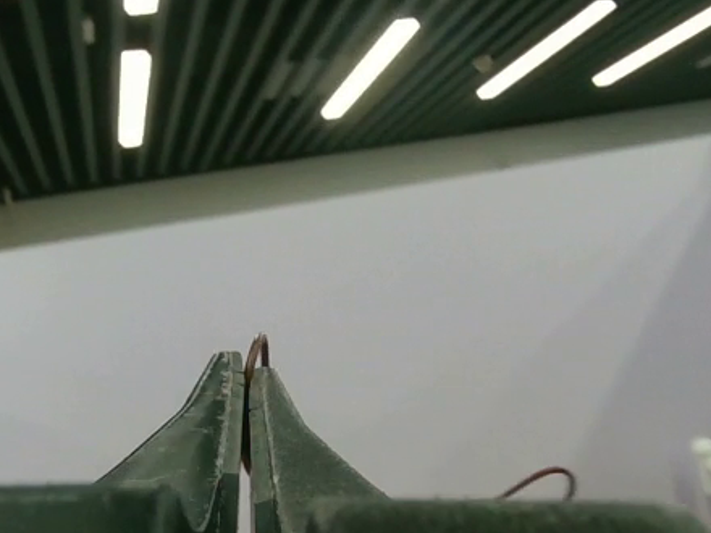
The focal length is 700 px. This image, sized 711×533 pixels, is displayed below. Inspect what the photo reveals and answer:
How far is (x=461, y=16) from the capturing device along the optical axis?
3231 millimetres

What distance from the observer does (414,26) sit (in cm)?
313.7

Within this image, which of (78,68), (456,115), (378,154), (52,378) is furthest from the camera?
(378,154)

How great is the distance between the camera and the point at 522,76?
156.89 inches

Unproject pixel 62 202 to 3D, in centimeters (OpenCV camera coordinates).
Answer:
(-174.9, -38.3, 396.4)

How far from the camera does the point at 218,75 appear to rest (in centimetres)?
312.7

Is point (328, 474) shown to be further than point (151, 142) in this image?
No

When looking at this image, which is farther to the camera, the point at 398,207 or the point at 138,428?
the point at 398,207

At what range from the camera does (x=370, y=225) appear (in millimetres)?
824

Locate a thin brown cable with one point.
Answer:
(257, 341)

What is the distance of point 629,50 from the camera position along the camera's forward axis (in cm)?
399.1

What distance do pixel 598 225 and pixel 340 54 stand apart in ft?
8.416

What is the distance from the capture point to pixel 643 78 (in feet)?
14.327

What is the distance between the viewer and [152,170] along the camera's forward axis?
13.122 ft

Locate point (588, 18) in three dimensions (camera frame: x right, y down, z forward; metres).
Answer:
(1.060, -1.148, 3.458)

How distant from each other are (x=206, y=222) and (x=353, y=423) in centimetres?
27.9

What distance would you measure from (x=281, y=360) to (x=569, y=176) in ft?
1.413

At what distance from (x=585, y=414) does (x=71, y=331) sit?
23.91 inches
